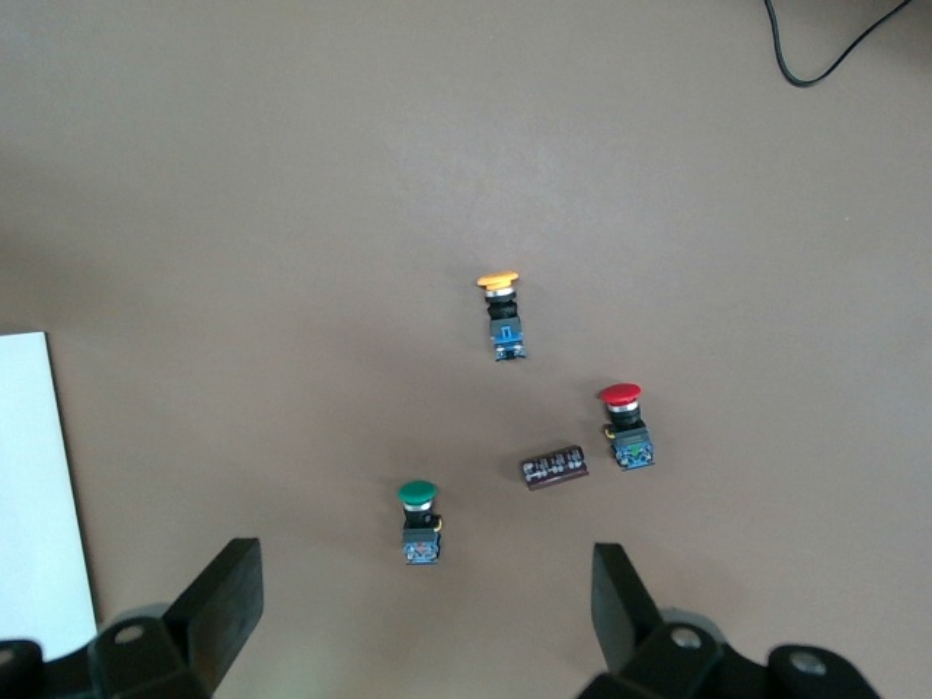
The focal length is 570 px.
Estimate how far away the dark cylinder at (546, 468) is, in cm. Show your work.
Actual size ≈ 6.2 cm
Opposite edges: (522, 476), (584, 458)
Apparent size = sqrt((584 - 522)^2 + (476 - 458)^2) = 65 px
Depth = focal length * actual size / apparent size = 570 * 6.2 / 65 = 54.4 cm
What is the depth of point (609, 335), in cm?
55.2
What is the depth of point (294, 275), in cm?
56.2
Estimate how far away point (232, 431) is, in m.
0.590
